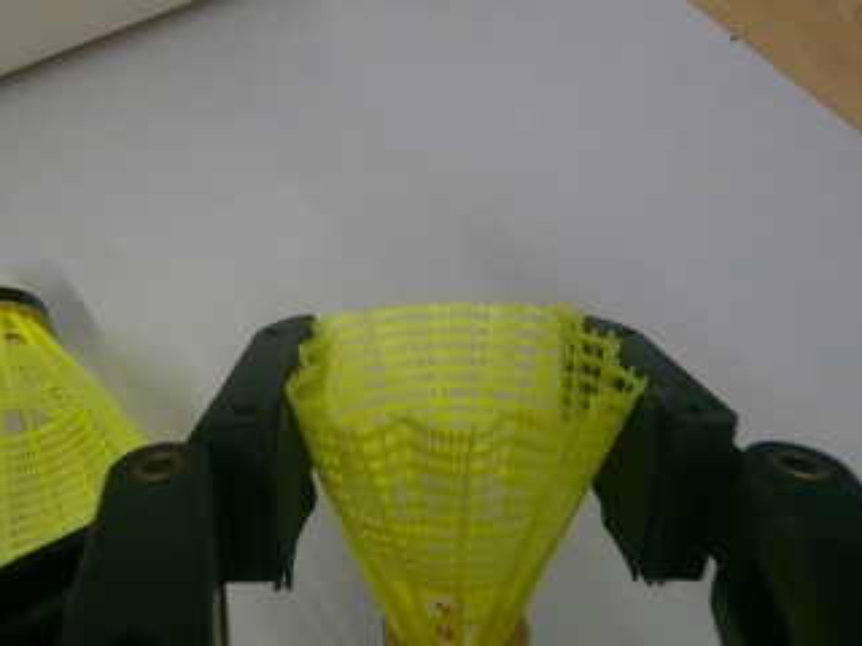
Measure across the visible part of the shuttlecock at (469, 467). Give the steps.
True size ~ 4.2 cm
Endpoints: (297, 377), (569, 519)
Size in pixels = sqrt((569 - 297)**2 + (519 - 377)**2) = 307 px
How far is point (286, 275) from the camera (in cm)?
18.8
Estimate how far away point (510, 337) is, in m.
0.10
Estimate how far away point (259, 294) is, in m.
0.19
